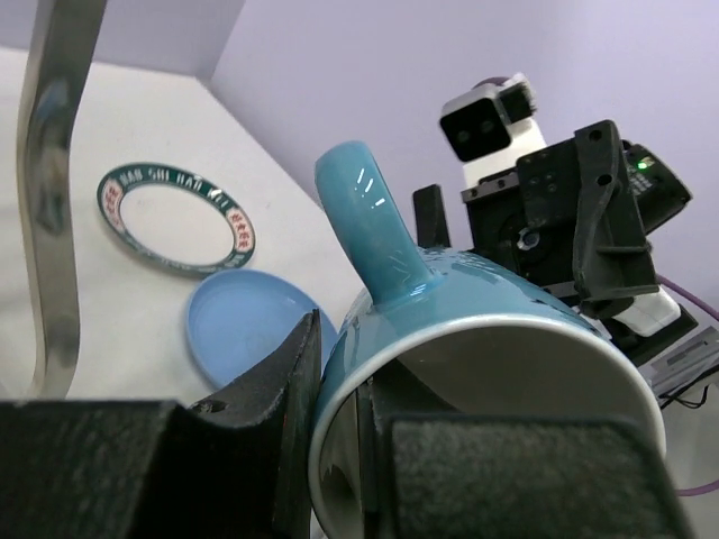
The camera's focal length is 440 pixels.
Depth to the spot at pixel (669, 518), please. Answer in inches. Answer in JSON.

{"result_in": 1.2}

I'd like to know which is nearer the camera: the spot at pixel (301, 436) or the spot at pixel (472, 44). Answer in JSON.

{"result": "spot at pixel (301, 436)"}

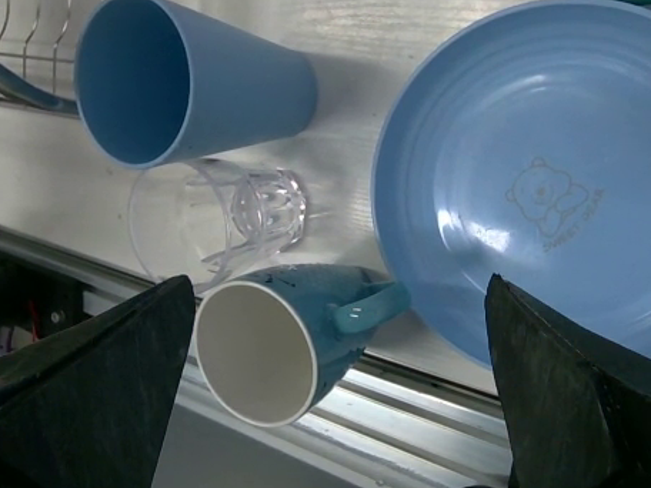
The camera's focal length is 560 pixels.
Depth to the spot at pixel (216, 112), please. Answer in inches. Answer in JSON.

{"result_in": 11.0}

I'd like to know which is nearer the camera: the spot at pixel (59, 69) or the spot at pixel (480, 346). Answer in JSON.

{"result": "spot at pixel (480, 346)"}

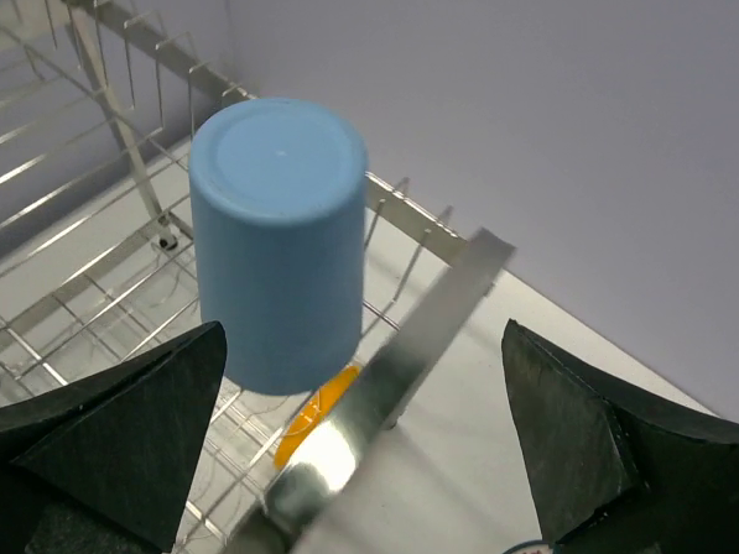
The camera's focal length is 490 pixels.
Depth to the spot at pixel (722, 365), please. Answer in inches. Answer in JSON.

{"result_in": 23.3}

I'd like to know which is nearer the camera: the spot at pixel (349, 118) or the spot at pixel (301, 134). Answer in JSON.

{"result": "spot at pixel (301, 134)"}

